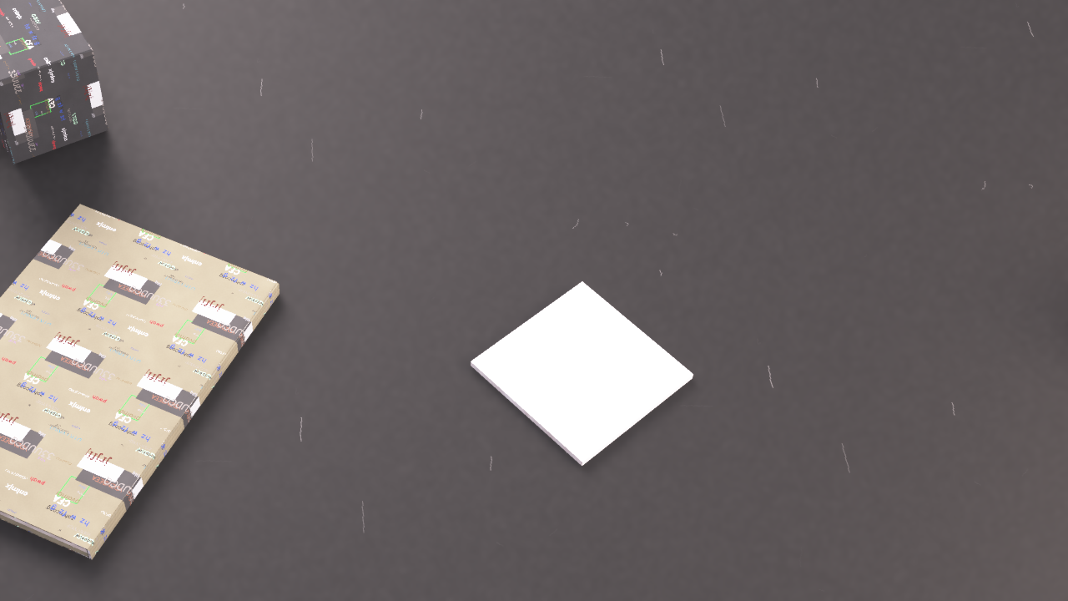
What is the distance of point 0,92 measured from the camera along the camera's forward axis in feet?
3.27

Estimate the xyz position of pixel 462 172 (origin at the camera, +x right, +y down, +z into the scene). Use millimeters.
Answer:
(-48, -86, 1070)

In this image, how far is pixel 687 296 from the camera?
1017mm

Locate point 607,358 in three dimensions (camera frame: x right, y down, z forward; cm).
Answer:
(4.5, 3.5, 97.7)

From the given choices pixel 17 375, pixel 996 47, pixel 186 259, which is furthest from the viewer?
pixel 996 47

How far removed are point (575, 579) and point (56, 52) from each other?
466 mm

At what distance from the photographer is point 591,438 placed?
3.082ft

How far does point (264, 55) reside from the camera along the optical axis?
3.696ft

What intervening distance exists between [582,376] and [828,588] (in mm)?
192

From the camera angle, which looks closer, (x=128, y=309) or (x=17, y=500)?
(x=17, y=500)

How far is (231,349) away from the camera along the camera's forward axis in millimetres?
954

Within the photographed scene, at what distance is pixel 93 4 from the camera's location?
114.6 cm

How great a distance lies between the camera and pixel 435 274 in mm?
1014

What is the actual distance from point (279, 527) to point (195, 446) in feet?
0.24

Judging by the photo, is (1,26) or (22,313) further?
(1,26)

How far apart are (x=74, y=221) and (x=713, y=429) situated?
16.48 inches

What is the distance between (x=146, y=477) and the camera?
90.1cm
